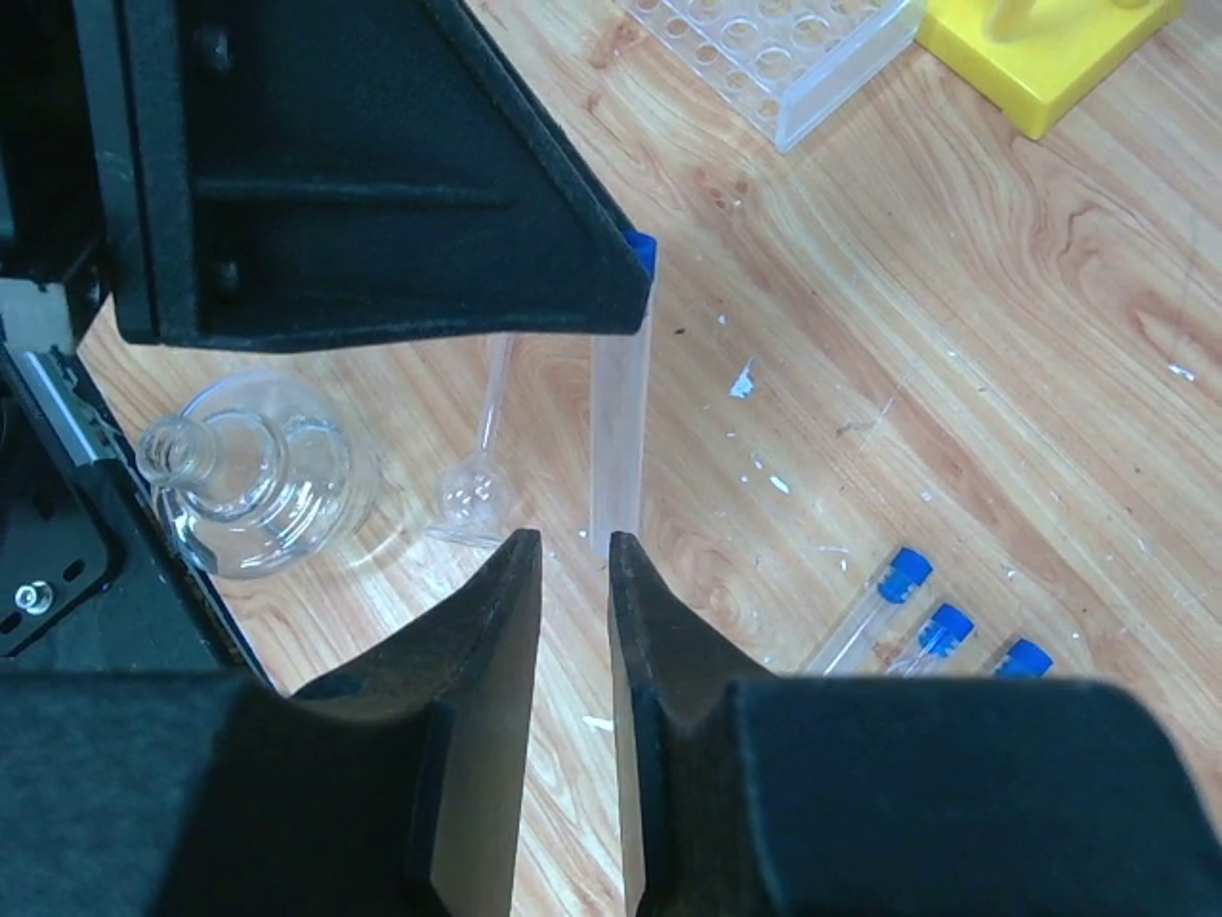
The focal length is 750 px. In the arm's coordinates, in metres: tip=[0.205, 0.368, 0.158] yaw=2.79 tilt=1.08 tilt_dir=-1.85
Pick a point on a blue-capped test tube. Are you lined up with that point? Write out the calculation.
Blue-capped test tube: at (871, 616)
Spot straight below the gripper: (639, 581)
Offset right in the image: about 0.085 m
Offset up in the image: about -0.012 m
Image right, in the arm's axes = (cos(yaw), sin(yaw)) = (cos(2.79), sin(2.79)) = (-0.939, 0.344)
Image up, in the arm's axes = (-sin(yaw), cos(yaw)) = (-0.344, -0.939)
Move = offset right * image right + offset up * image up = 0.085 * (-0.939, 0.344) + (-0.012) * (-0.344, -0.939) = (-0.076, 0.041) m
Target = tip + move = (0.205, 0.368) + (-0.076, 0.041) = (0.129, 0.409) m
Distance to move = sqrt((-0.076)^2 + 0.041^2) = 0.086 m
Lined up (within 0.02 m)? 0.086 >= 0.02, so no
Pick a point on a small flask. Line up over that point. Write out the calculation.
Small flask: at (260, 478)
Spot straight below the gripper: (639, 581)
Offset right in the image: about -0.125 m
Offset up in the image: about 0.033 m
Image right, in the arm's axes = (cos(yaw), sin(yaw)) = (cos(2.79), sin(2.79)) = (-0.939, 0.344)
Image up, in the arm's axes = (-sin(yaw), cos(yaw)) = (-0.344, -0.939)
Move = offset right * image right + offset up * image up = -0.125 * (-0.939, 0.344) + 0.033 * (-0.344, -0.939) = (0.106, -0.074) m
Target = tip + move = (0.205, 0.368) + (0.106, -0.074) = (0.311, 0.294) m
Distance to move = sqrt(0.106^2 + (-0.074)^2) = 0.129 m
Lined up already (within 0.02 m)? 0.129 >= 0.02, so no
